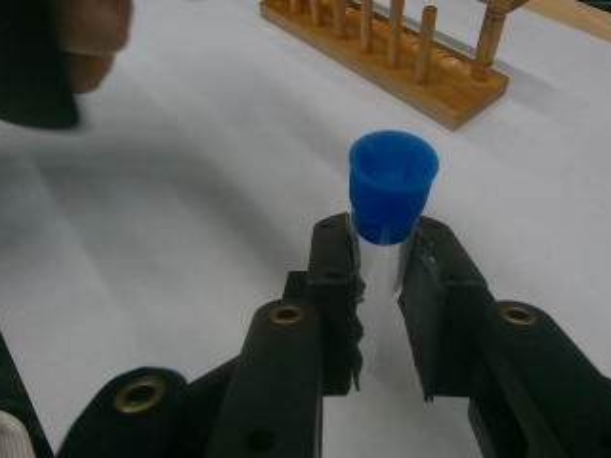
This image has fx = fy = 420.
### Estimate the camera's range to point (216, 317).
22.7 centimeters.

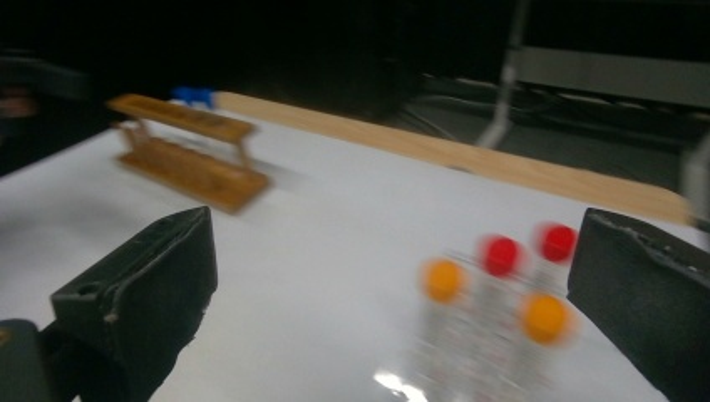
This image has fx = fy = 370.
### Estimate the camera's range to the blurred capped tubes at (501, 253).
17.9 centimeters.

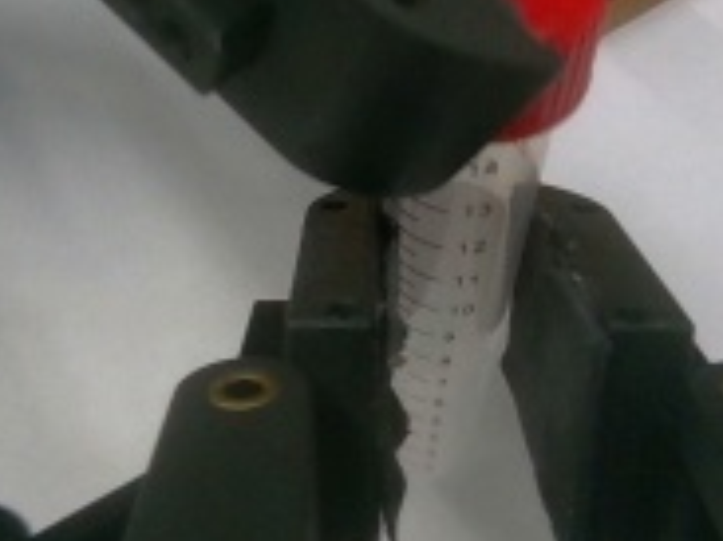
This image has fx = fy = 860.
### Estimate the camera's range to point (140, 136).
24.9 centimeters.

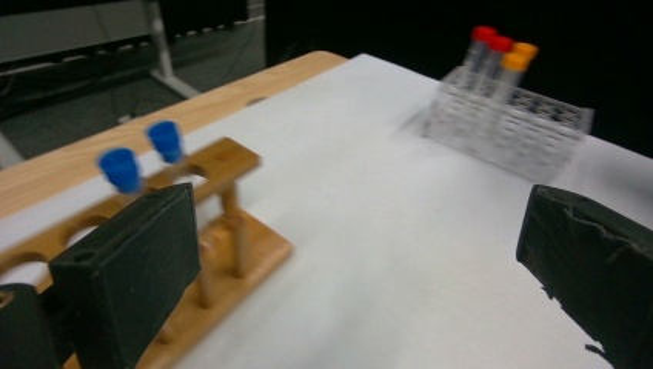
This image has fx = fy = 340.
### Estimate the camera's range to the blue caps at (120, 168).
15.4 centimeters.

